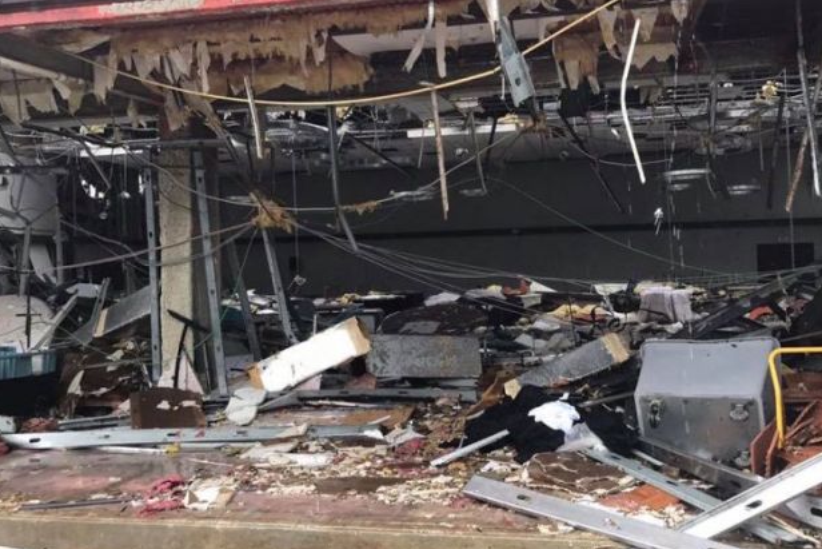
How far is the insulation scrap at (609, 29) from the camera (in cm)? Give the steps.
Edge pixels: (610, 9), (612, 55)
True span: about 32.8 cm
Span in pixels = sqrt((612 - 610)^2 + (55 - 9)^2) = 46 px
Focal length: about 700 px
Distance = focal length * true span / span in pixels = 700 * 32.8 / 46 = 499.1 cm
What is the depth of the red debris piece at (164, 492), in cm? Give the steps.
Edge pixels: (135, 501), (185, 492)
True span: about 32.5 cm
Span in pixels = sqrt((185 - 135)^2 + (501 - 492)^2) = 51 px
Distance = focal length * true span / span in pixels = 700 * 32.5 / 51 = 446.1 cm
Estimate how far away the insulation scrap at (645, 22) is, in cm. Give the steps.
Edge pixels: (645, 7), (645, 42)
True span: about 24.5 cm
Span in pixels = 42 - 7 = 35 px
Distance = focal length * true span / span in pixels = 700 * 24.5 / 35 = 490.0 cm
